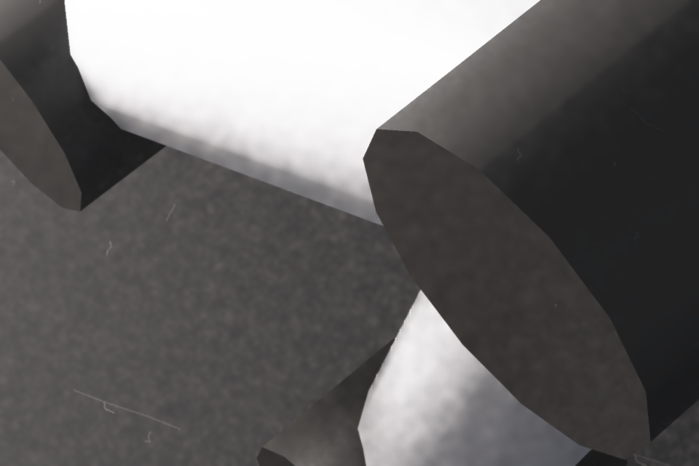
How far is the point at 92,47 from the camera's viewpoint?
0.625 meters

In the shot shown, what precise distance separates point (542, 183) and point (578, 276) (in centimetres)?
1.9

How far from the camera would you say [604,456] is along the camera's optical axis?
29.00 inches

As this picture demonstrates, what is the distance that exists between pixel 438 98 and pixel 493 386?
124 mm

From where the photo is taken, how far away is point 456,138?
429 millimetres

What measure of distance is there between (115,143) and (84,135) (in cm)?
1.4

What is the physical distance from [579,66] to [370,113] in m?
0.082

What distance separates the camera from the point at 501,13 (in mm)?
484

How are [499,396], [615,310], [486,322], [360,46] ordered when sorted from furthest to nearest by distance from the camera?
[499,396]
[360,46]
[486,322]
[615,310]

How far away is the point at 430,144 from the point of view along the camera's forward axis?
432 mm

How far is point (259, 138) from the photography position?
0.554m

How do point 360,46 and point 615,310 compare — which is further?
point 360,46

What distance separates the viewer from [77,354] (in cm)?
91.9

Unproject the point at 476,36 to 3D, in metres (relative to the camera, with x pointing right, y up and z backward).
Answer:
(0.028, 0.043, -0.482)

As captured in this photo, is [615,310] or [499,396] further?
[499,396]

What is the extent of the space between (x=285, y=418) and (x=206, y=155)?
1.045 feet

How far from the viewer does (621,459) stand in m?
0.748

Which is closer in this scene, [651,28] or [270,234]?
[651,28]

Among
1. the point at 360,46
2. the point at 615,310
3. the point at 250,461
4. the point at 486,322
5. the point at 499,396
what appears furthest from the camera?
the point at 250,461

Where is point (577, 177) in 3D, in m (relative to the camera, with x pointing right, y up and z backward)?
(0.044, 0.011, -0.419)

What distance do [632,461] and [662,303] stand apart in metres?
0.483

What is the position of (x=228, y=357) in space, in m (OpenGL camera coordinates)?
(-0.051, -0.052, -0.918)

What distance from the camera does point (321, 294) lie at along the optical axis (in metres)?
0.930
